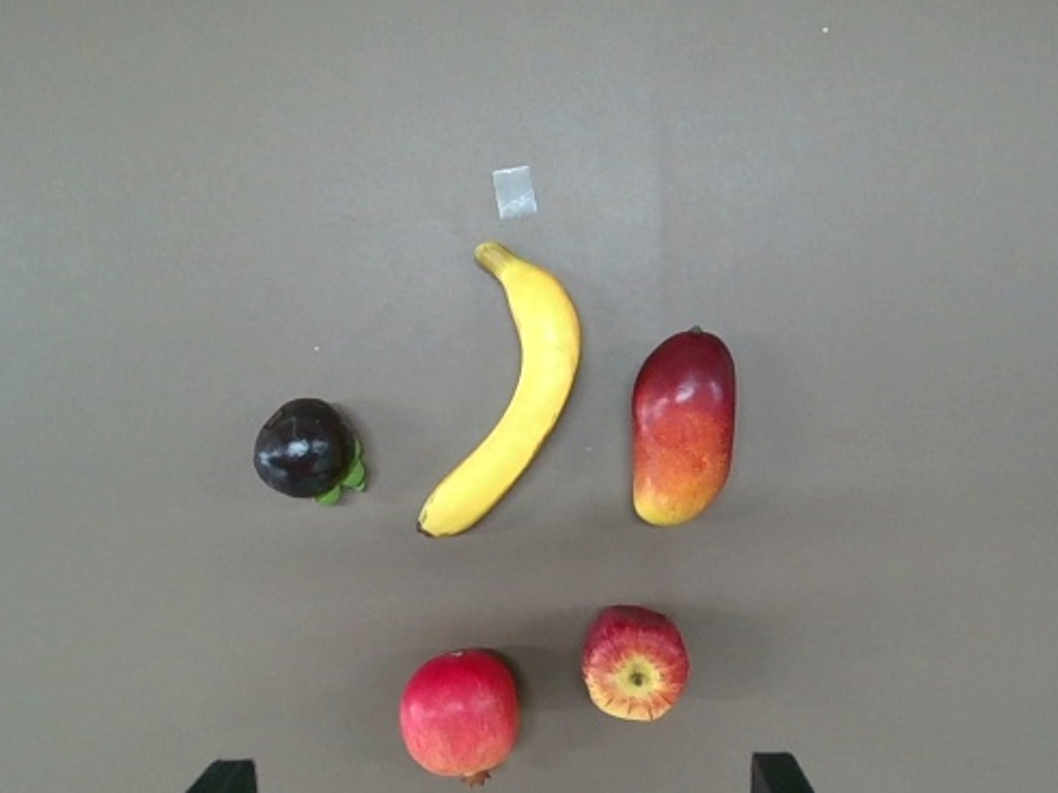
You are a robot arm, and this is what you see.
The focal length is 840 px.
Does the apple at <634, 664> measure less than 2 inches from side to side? No.
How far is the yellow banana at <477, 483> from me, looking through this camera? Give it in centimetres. 52.2 centimetres.
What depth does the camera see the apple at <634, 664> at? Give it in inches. 20.2 inches.
